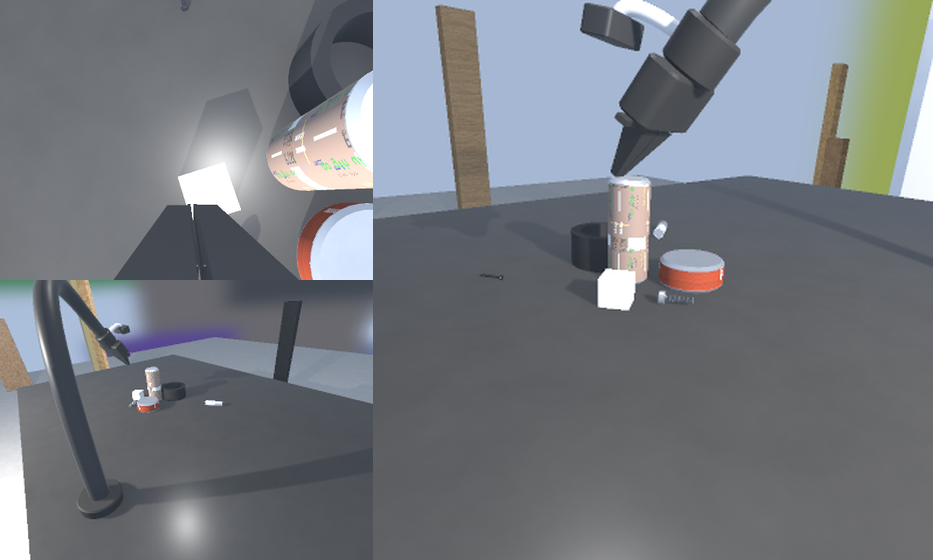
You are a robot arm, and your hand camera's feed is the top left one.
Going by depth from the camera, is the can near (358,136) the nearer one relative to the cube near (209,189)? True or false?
True.
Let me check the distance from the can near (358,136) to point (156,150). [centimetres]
16.3 centimetres or so.
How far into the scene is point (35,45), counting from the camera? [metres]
Maybe 0.282 metres.
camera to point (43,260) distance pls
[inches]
About 9.9 inches from the camera.
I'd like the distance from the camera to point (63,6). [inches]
11.4 inches.
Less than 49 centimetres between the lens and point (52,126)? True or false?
True.
